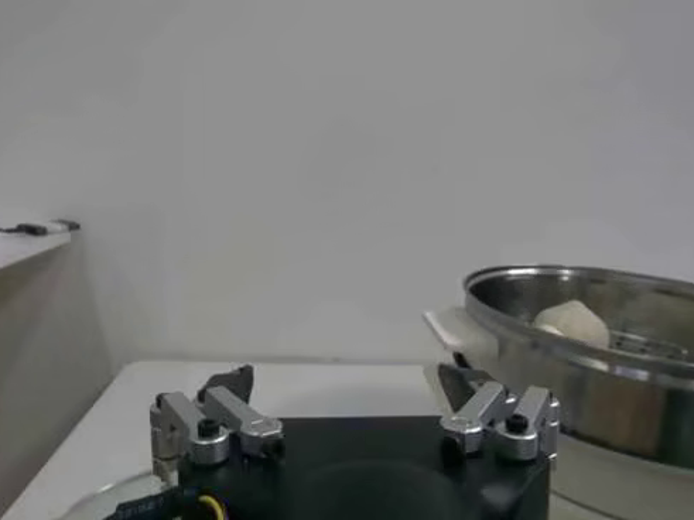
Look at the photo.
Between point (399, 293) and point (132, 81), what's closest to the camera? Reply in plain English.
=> Point (132, 81).
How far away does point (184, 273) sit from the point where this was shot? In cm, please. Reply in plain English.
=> 72.4 cm, roughly.
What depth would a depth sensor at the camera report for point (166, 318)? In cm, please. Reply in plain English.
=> It's roughly 73.9 cm from the lens.
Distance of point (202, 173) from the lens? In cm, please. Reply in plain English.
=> It's roughly 69.1 cm from the lens.
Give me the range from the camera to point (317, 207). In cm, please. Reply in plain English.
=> Maybe 71.8 cm.
